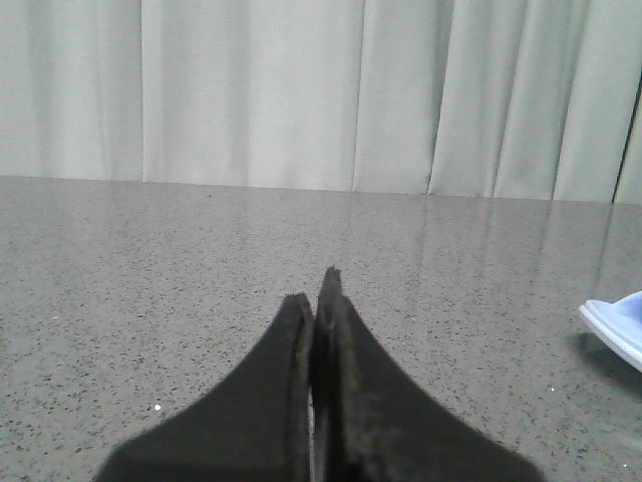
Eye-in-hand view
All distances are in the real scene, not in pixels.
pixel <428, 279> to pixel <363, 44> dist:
391 millimetres.
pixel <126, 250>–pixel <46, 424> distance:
250 millimetres.
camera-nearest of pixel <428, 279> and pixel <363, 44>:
Pixel <428, 279>.
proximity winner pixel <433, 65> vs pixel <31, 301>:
Pixel <31, 301>.
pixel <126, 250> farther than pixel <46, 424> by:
234 millimetres.
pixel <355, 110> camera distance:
720 millimetres.
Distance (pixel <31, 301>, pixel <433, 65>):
579 millimetres.
